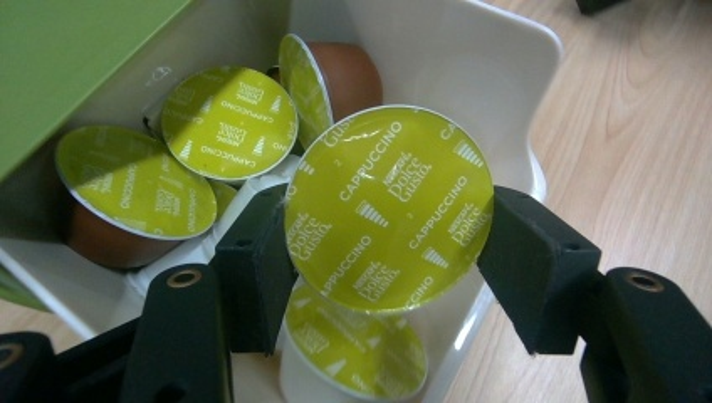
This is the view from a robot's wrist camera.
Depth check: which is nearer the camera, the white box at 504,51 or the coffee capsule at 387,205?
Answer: The coffee capsule
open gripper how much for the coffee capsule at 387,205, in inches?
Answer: Around 2.1 in
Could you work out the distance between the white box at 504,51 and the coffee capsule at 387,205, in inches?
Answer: Around 3.1 in
